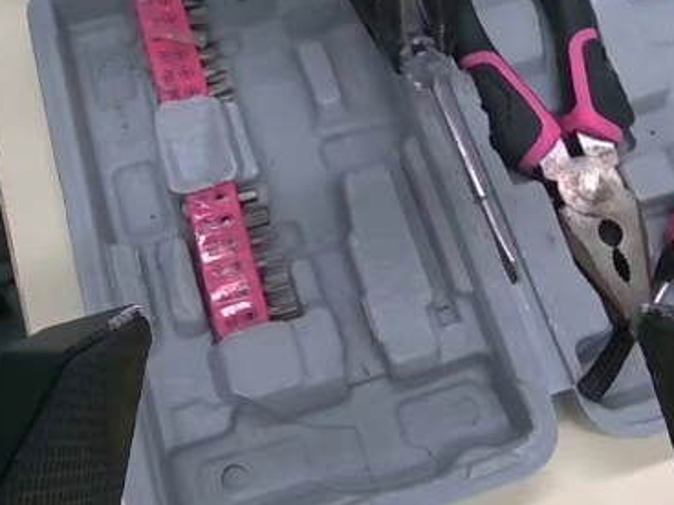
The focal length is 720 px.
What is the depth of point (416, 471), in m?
0.200
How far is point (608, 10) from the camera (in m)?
0.252
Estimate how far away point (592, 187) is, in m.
0.226
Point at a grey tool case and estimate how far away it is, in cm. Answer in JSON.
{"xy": [293, 436], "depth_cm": 20.2}
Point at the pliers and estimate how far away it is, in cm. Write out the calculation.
Position in the image: (570, 149)
Endpoints: (496, 150), (627, 97)
Size in the image = sqrt((627 - 496)^2 + (150 - 97)^2) = 141 px
Physical size ≈ 4.8 cm
Depth = focal length * physical size / size in the image = 720 * 4.8 / 141 = 24.5 cm
